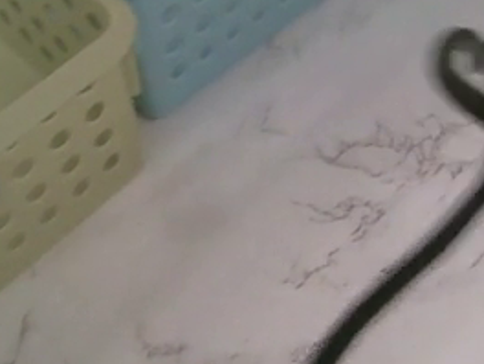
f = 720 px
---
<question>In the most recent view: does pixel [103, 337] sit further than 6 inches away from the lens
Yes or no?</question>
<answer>Yes.</answer>
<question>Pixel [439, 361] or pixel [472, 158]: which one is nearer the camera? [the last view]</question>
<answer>Pixel [439, 361].</answer>
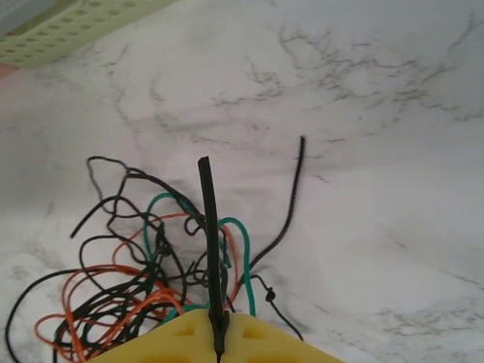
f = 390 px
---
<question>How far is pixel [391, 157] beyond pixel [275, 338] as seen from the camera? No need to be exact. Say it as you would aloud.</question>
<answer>Five inches.</answer>
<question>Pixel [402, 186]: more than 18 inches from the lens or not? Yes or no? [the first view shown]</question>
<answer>No.</answer>
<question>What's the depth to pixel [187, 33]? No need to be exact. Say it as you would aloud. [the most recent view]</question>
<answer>Ten inches.</answer>
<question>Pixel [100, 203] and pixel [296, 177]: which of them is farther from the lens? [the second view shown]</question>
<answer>Pixel [100, 203].</answer>
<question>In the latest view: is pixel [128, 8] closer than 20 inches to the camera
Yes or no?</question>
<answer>Yes.</answer>
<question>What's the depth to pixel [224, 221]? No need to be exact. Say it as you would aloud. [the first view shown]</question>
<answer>Eleven inches.</answer>
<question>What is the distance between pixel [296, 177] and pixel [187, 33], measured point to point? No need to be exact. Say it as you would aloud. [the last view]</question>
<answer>Five inches.</answer>
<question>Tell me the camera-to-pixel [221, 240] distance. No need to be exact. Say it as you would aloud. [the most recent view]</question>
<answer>Nine inches.</answer>
